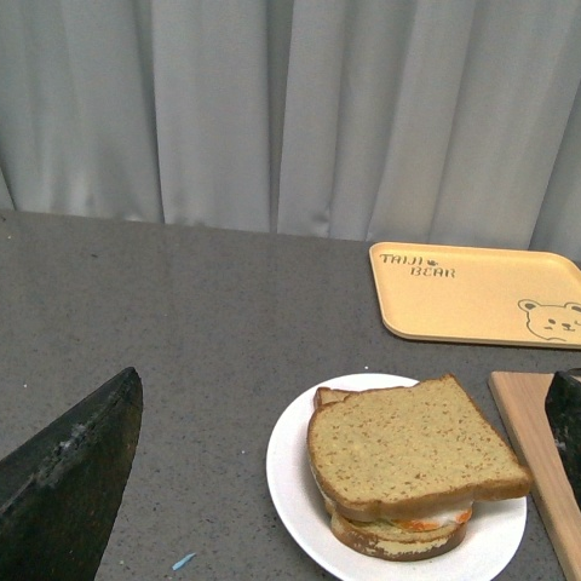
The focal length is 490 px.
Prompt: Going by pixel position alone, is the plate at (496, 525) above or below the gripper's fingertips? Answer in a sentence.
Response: The plate at (496, 525) appears below the gripper's fingertips in the picture.

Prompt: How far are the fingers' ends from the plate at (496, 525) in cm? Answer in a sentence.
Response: The gap between the jaw tips and the plate at (496, 525) is about 31.0 cm.

